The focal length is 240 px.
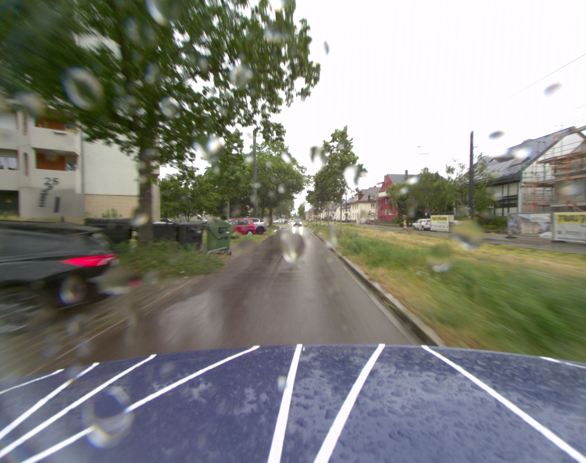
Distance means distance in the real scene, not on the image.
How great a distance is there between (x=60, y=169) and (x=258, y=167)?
1866cm

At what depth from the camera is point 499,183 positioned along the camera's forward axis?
28.9m

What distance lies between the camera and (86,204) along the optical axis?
729 inches

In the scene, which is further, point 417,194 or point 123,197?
point 417,194

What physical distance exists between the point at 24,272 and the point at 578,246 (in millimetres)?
21949

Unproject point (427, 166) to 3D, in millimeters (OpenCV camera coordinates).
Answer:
(19246, -9290, 34020)

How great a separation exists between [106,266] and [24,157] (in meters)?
19.3

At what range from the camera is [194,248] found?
9.13 meters

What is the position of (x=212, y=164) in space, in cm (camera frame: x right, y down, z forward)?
(-387, -324, 1181)

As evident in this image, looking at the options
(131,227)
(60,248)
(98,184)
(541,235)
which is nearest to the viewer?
(60,248)

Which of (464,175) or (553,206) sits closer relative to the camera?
(553,206)

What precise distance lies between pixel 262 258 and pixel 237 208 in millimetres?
28301

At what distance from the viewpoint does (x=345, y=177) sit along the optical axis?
15.2 m

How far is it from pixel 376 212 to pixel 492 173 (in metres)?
48.6

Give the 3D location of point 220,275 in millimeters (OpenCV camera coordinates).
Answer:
(-2183, 1320, 7461)

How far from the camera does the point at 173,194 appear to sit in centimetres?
2494

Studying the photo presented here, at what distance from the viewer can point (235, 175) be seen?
14957 mm

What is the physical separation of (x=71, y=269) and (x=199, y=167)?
25.8 ft

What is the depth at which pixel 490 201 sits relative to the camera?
26.1 metres

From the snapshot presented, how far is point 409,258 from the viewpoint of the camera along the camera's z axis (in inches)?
301

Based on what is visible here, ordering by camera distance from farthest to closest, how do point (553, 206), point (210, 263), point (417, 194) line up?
1. point (417, 194)
2. point (553, 206)
3. point (210, 263)

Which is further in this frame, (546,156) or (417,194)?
(417,194)

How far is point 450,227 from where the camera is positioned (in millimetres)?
26966
